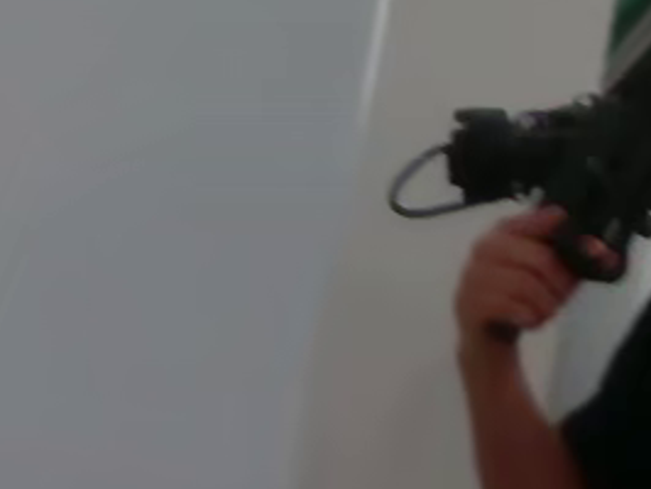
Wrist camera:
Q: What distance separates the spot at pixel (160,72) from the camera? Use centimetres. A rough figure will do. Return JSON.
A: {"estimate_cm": 82}
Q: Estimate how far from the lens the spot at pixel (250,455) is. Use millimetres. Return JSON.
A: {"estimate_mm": 781}
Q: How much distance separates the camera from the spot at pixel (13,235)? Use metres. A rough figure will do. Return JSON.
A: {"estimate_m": 0.79}
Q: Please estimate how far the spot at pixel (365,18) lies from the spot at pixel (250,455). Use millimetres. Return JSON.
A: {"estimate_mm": 250}
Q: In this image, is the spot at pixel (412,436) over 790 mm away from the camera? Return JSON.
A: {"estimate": true}
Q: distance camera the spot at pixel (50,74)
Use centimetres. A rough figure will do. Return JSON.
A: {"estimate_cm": 81}
